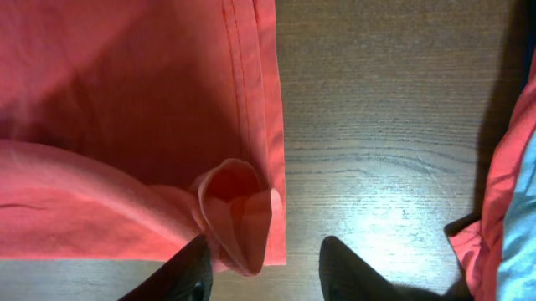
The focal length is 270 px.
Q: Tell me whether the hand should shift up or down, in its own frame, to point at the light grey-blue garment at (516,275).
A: down
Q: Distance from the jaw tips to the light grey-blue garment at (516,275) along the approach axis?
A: around 6.7 cm
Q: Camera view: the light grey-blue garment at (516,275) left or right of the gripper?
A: right
